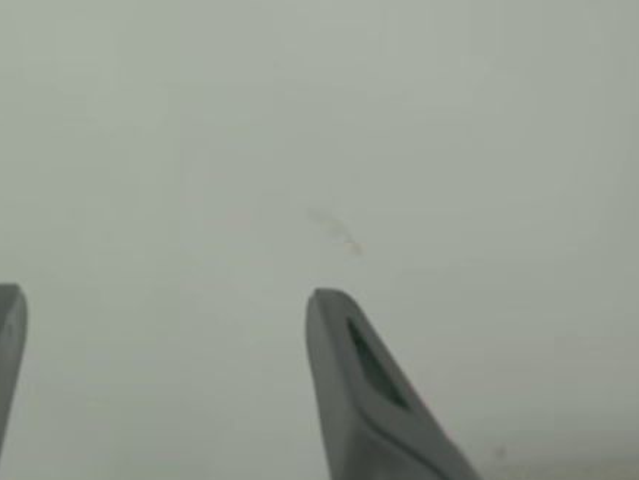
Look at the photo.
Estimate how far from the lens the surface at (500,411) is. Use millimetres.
560
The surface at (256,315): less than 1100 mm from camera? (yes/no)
yes
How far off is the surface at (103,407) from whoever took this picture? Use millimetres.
519
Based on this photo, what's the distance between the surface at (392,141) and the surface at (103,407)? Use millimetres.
282
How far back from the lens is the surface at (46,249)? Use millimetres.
475
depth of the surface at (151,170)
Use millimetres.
467
